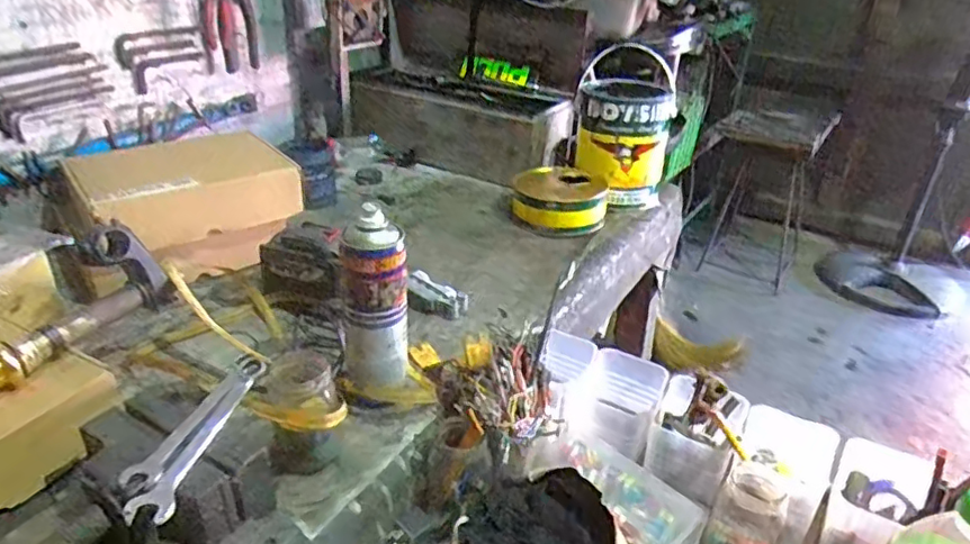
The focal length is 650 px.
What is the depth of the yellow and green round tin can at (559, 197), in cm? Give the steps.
Opposite edges: (510, 201), (608, 201)
Real size ≈ 17.2 cm
Size in pixels = 608 - 510 = 98 px
Distance from the camera = focal length · real size / size in pixels = 650 · 17.2 / 98 = 114.1 cm
